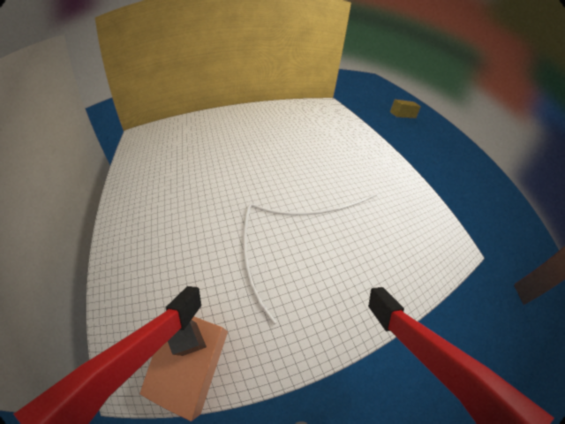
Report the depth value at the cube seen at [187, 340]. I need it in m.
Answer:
0.165 metres.
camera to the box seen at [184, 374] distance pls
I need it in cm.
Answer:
16.5 centimetres.
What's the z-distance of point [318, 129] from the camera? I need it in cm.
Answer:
54.9 centimetres.
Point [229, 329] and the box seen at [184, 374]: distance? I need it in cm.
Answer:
8.3 centimetres.
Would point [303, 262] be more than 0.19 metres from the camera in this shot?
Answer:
Yep.
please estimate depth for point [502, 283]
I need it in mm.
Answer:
1130 millimetres.
